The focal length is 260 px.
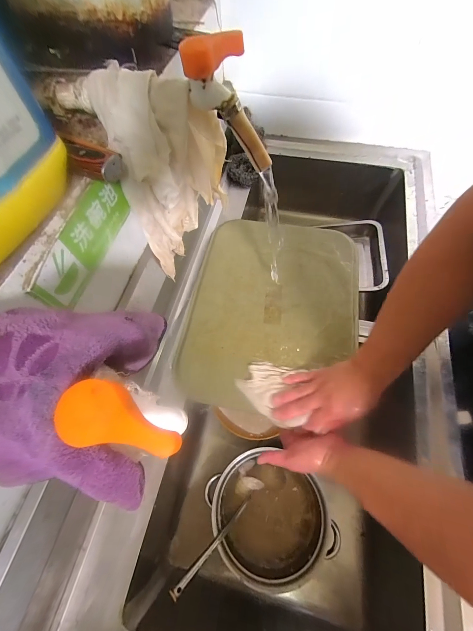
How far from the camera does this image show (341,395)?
0.408 metres

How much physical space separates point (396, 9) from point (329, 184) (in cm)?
50.4

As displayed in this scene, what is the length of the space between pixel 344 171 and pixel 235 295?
596 mm

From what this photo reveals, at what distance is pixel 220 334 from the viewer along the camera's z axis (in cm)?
52.0

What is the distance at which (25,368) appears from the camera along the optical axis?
14.1 cm

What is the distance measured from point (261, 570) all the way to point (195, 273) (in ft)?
2.018

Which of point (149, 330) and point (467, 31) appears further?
point (467, 31)

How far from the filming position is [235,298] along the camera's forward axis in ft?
1.802

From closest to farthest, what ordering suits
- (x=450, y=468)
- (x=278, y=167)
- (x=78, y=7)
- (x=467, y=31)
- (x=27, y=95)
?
(x=27, y=95), (x=78, y=7), (x=450, y=468), (x=467, y=31), (x=278, y=167)

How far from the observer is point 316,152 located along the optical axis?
811mm

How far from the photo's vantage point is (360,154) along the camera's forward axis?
2.557ft

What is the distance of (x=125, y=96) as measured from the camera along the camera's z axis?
27.8cm

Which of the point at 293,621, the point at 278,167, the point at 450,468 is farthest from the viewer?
the point at 278,167

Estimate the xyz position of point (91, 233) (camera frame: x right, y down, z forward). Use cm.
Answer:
(-18.2, -10.3, 32.7)

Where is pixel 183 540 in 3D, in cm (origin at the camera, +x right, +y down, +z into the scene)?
(-10.8, 46.1, 53.3)

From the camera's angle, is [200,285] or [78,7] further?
[200,285]

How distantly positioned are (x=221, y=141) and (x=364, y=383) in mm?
398

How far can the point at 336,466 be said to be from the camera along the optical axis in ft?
1.213

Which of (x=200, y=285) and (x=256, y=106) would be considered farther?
(x=256, y=106)

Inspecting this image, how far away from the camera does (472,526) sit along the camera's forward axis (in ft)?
0.789

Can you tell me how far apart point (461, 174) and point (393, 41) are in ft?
1.637

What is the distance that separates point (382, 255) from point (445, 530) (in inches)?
23.16

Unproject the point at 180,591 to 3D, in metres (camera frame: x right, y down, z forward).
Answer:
(-0.093, 0.454, 0.429)
